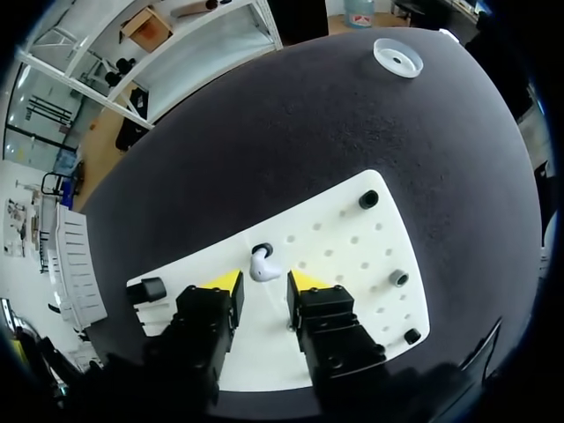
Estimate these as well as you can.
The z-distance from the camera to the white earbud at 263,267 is 101 millimetres.
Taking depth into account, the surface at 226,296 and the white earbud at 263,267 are 27 millimetres apart.
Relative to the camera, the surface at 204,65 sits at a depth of 1020 millimetres.
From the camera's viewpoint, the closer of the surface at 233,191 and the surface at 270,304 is the surface at 270,304.
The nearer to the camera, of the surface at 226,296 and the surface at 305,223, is the surface at 226,296.
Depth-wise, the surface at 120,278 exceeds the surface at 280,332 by 65 millimetres.
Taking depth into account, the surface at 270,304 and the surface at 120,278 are 227 millimetres apart.
